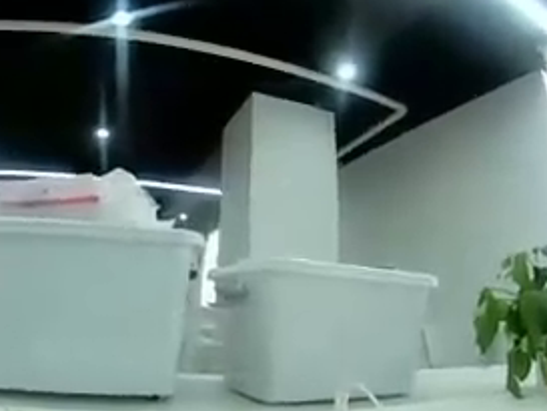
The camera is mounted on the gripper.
Which one is closer to the lens, the surface at <413, 241> or the surface at <173, 151>, in this image?

surface at <413, 241>

What's the 3D distance the surface at <413, 241> to the surface at <173, 151> (centimeters)?

276

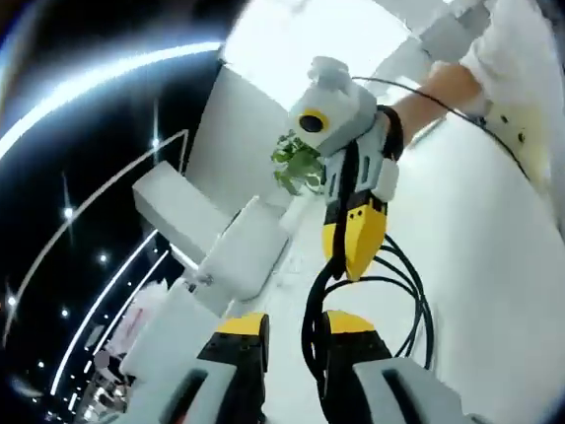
Which one is closer to the lens, the surface at <247, 193> or the surface at <445, 340>, in this image?

surface at <445, 340>

What's the 3D distance the surface at <247, 193> to the surface at <176, 174> (centimeters)?

141

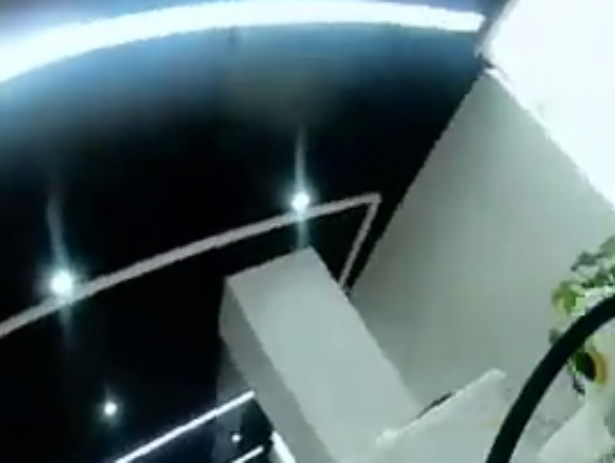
Which one is closer to the lens, the surface at <595, 132> or the surface at <401, 203>, in this image?

surface at <595, 132>

What's the 3D distance the surface at <365, 178> to the surface at <224, 309> (centimeters)?

147

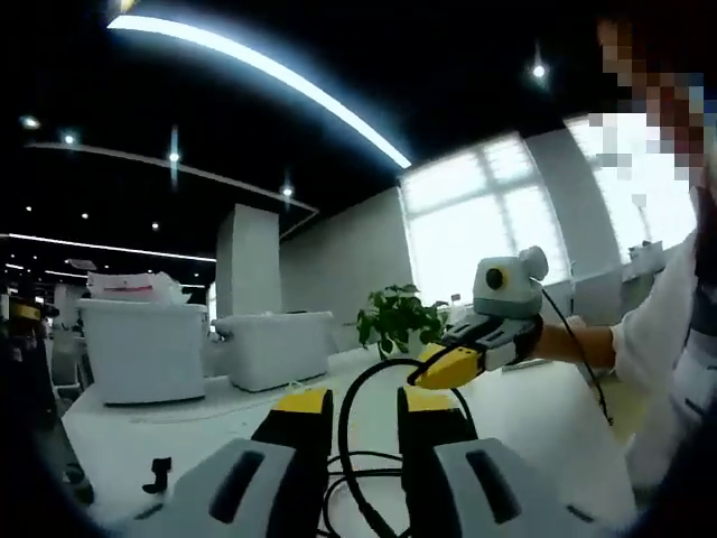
Which one is closer to the lens, the surface at <188, 377> or the surface at <281, 207>, in this image?

surface at <188, 377>

What's the 3D distance the surface at <201, 348> to the surface at <281, 207> (centimeters)?

358

